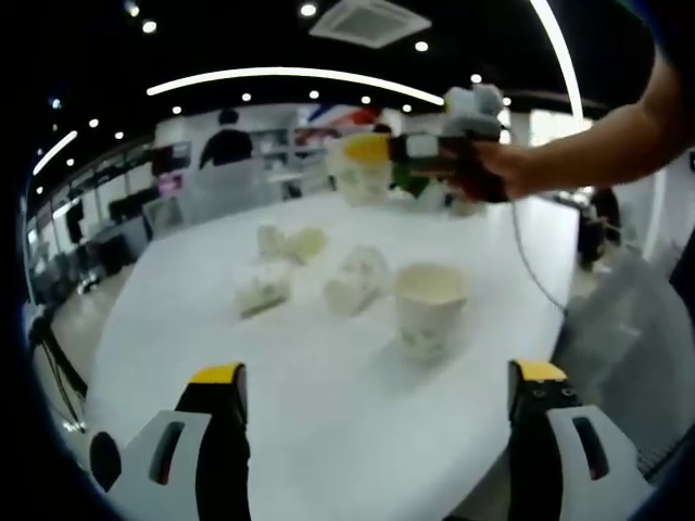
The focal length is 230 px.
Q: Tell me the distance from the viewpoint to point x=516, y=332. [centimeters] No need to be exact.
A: Around 26 cm.
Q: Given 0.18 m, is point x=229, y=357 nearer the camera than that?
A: no
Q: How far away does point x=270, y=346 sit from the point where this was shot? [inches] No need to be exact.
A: I'd estimate 10 in.
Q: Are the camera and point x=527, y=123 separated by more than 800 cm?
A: no
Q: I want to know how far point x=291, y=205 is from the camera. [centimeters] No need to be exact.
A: 101 cm or so.
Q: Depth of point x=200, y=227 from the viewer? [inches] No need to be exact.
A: Looks like 32 in.
